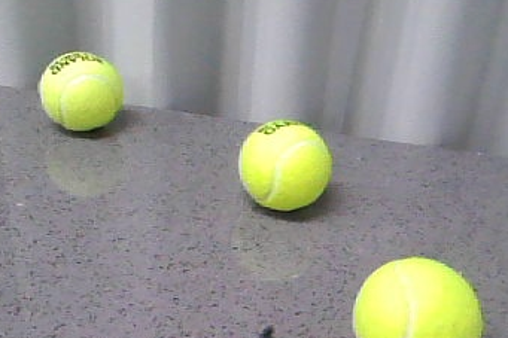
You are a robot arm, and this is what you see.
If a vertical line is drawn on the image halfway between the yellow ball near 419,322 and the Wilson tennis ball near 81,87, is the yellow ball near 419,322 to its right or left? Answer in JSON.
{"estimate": "right"}

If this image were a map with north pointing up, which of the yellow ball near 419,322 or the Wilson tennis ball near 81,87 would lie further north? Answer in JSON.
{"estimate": "the Wilson tennis ball"}

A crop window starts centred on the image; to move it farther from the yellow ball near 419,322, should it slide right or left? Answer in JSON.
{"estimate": "left"}

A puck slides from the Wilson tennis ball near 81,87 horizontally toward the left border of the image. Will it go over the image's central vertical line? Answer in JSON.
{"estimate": "no"}

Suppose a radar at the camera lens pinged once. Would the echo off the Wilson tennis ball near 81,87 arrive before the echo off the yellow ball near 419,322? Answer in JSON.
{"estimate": "no"}

